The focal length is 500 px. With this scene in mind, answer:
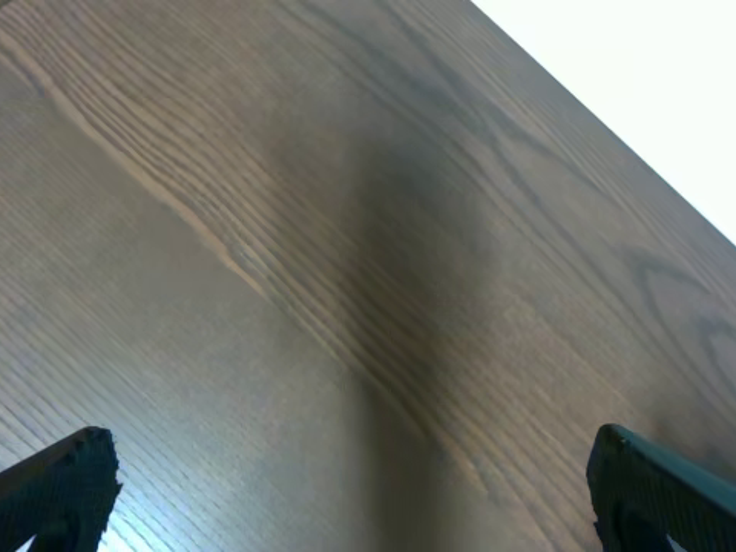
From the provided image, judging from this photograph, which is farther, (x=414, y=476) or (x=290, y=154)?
(x=290, y=154)

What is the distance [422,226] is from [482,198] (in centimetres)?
6.4

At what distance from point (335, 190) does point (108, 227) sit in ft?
0.56

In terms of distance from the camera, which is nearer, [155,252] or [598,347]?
[155,252]

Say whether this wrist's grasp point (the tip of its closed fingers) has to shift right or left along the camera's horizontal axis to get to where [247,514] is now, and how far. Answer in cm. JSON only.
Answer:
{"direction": "left", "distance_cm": 7.4}

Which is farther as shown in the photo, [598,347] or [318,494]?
[598,347]

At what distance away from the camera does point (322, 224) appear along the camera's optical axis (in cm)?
38.8

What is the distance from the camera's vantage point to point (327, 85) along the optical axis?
0.42m

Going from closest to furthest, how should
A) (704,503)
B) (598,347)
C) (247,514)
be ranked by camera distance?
(704,503)
(247,514)
(598,347)

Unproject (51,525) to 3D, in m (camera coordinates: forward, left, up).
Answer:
(0.075, 0.050, -0.039)

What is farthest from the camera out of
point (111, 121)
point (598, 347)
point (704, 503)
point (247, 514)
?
point (598, 347)

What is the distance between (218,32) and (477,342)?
32.9 centimetres

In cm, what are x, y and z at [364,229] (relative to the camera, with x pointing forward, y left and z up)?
(39.7, 0.4, 3.7)

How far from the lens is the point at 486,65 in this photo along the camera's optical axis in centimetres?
47.4

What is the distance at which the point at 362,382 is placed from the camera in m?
0.37

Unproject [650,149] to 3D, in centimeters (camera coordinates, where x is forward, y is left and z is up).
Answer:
(49.1, -27.2, 12.2)

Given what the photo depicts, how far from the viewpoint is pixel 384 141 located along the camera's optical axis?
0.42m

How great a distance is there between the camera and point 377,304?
38.5 cm

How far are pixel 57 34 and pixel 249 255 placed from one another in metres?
0.23

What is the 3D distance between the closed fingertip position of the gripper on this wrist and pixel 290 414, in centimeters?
26.4

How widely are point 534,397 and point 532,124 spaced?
0.25 meters

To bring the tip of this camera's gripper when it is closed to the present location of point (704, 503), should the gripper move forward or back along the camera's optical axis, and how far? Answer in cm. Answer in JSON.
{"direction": "back", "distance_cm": 2.8}

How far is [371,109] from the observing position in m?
0.43

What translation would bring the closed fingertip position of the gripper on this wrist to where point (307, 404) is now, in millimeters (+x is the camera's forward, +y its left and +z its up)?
(257, 37, -57)

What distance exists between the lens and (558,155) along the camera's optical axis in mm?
472

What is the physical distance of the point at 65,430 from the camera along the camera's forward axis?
304mm

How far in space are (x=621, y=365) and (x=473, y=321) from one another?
14.2 centimetres
